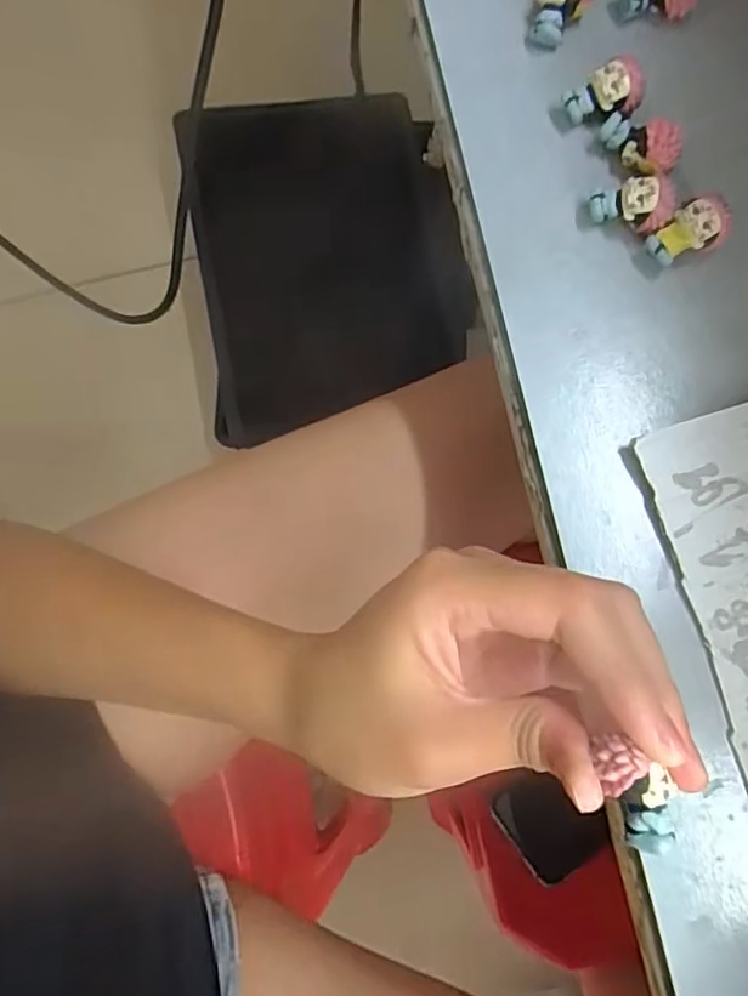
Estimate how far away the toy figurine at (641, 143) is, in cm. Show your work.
Endpoints: (601, 145), (682, 145)
Physical size ≈ 3.0 cm
Size in the image = 682 − 601 = 81 px
Focal length ≈ 680 px
Depth = focal length × physical size ÷ size in the image = 680 × 3.0 ÷ 81 = 25.2 cm
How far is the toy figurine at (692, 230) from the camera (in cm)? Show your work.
Endpoints: (658, 262), (723, 202)
Physical size ≈ 3.2 cm
Size in the image = √((723 − 658)² + (262 − 202)²) = 88 px
Depth = focal length × physical size ÷ size in the image = 680 × 3.2 ÷ 88 = 24.7 cm
